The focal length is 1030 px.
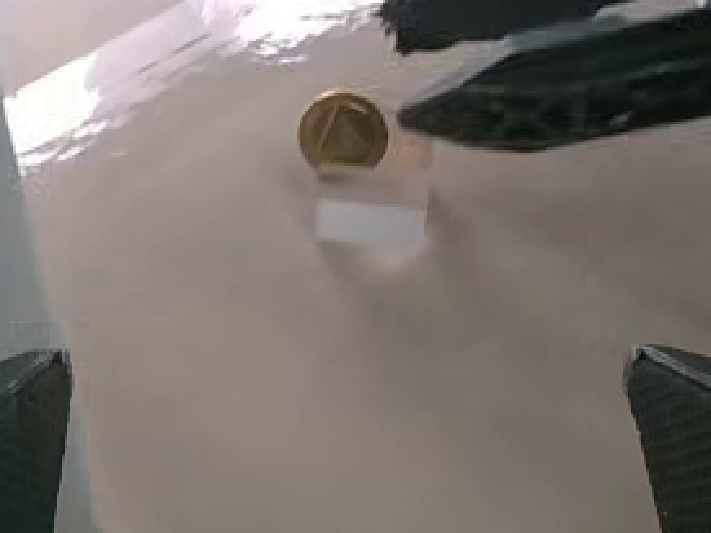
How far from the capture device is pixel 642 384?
104mm

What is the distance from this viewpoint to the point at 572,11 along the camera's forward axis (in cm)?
24.1

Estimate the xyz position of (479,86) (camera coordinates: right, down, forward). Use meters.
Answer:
(0.026, -0.037, 0.212)

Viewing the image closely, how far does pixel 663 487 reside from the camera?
0.329ft

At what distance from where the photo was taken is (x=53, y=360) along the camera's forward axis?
9.5 centimetres

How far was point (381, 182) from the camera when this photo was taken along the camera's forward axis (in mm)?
259

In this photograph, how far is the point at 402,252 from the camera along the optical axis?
24.4 centimetres

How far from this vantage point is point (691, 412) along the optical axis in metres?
0.093

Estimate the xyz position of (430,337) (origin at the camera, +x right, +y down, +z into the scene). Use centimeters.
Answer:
(1.7, 1.6, 22.7)

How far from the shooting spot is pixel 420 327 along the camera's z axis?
229 mm

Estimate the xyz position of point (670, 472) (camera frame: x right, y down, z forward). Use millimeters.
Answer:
(30, 20, 97)

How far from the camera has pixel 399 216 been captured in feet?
0.825
